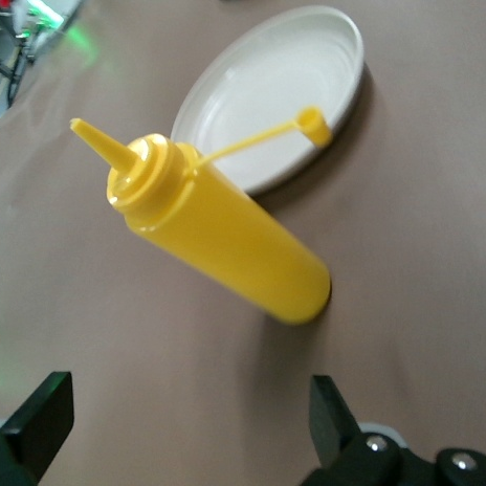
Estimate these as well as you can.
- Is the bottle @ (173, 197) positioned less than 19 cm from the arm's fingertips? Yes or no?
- yes
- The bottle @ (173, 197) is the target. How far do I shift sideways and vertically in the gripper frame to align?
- left 1.0 cm; up 7.5 cm
